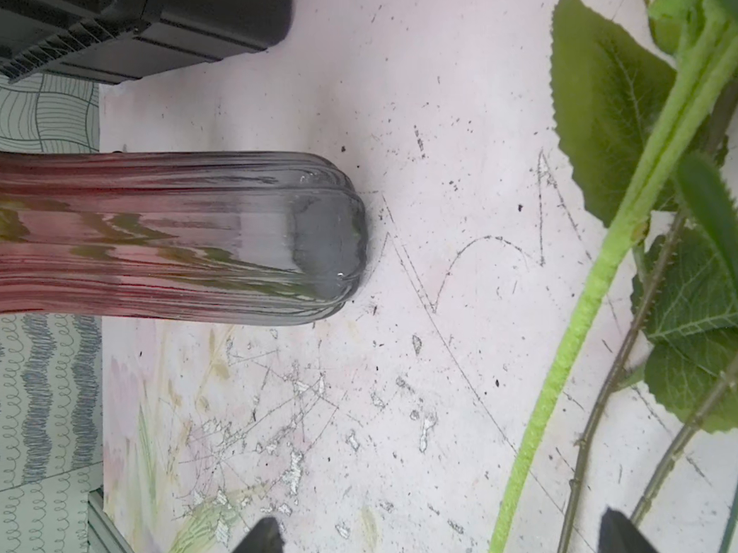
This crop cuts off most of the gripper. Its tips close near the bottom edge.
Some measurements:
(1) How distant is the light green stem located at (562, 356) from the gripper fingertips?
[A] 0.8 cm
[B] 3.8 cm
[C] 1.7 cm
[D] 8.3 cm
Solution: D
